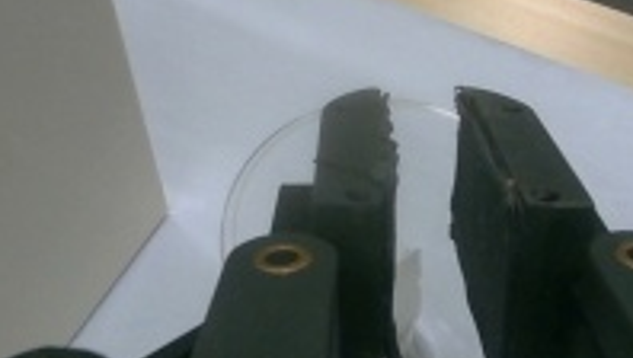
- the spot at pixel 212,155–the spot at pixel 465,43 distance (centimetres): 12.5
- the spot at pixel 311,97 range from camera (centimetres): 28.8
- the spot at pixel 212,155 depth (centimetres): 27.0
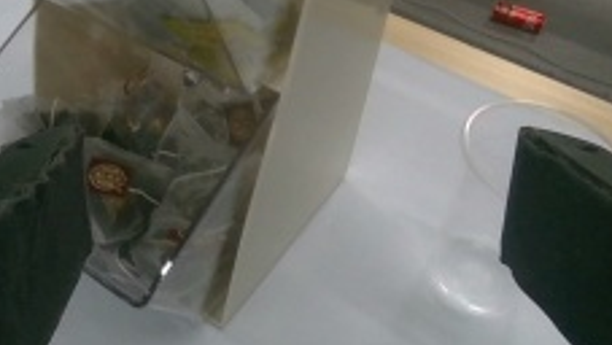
- the spot at pixel 227,22–the spot at pixel 397,270 distance (centimetres): 19.4
- the spot at pixel 378,332 range from camera (centimetres): 29.7
- the spot at pixel 93,90 depth (centimetres): 29.2
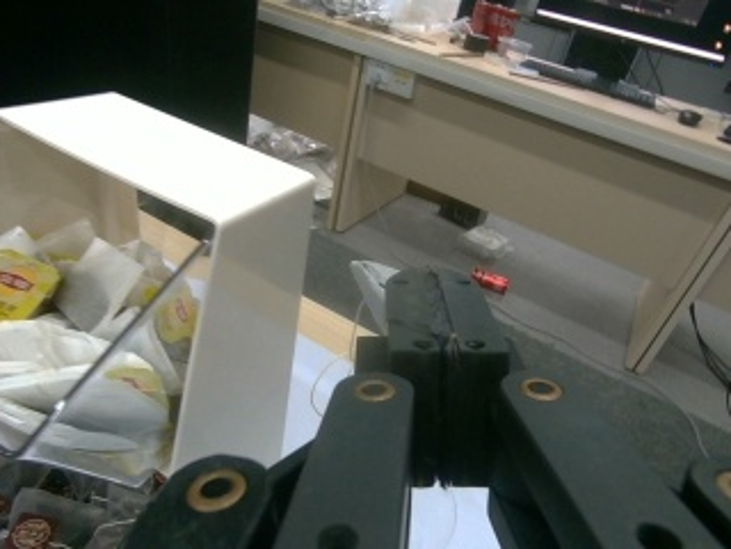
- the yellow-tagged tea bag at pixel 7,284–the spot at pixel 387,191 distance (centimetres): 196.4
- the spot at pixel 387,191 range from camera (centimetres): 213.1
- the yellow-tagged tea bag at pixel 7,284 depth (centimetres): 21.7
